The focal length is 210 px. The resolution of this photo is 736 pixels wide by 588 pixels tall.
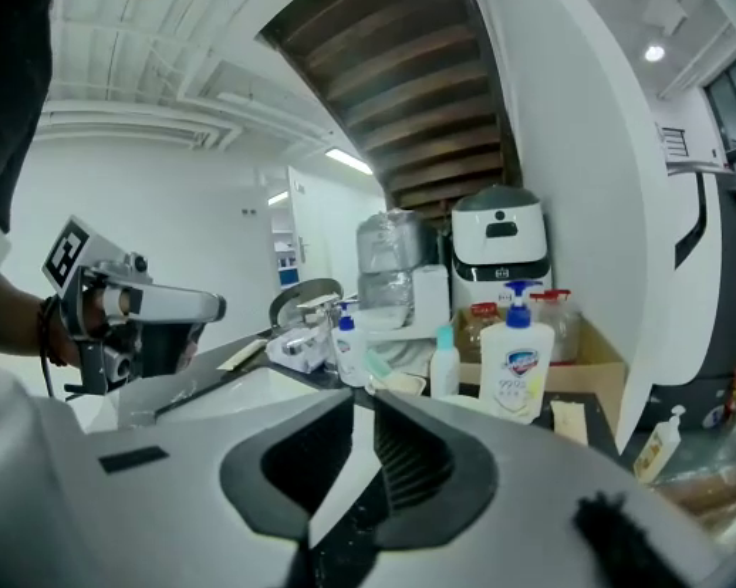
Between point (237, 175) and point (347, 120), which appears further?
point (237, 175)

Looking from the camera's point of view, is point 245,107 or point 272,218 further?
point 272,218

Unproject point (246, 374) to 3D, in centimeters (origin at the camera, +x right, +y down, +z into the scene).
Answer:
(-31.8, 21.5, 50.5)

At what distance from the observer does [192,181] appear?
1.60 meters

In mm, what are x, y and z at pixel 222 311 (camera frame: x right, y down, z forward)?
(-123, 16, 160)

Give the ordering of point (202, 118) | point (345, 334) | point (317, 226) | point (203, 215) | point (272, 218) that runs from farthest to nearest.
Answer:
1. point (317, 226)
2. point (272, 218)
3. point (203, 215)
4. point (202, 118)
5. point (345, 334)

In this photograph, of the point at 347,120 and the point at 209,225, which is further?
the point at 209,225

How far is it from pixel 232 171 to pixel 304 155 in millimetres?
1038

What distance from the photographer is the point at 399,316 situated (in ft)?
4.00

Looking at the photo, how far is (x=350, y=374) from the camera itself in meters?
0.40

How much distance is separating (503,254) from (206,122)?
8.560 feet

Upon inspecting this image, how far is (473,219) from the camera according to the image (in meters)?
1.07

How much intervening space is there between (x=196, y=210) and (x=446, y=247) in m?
2.50

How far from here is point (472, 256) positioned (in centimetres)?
110.5

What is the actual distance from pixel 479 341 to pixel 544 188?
1.10 metres

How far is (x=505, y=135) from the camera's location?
1314 mm

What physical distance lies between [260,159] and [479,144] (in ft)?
8.00

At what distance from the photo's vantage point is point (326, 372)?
1.529ft

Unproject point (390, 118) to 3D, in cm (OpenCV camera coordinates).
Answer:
(19.1, -145.5, 146.0)

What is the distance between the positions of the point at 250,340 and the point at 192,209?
185.8 centimetres

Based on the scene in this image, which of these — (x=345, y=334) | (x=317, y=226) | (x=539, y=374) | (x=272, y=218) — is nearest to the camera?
(x=539, y=374)

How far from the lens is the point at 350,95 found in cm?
128.6

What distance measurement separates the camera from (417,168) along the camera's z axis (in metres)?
1.95
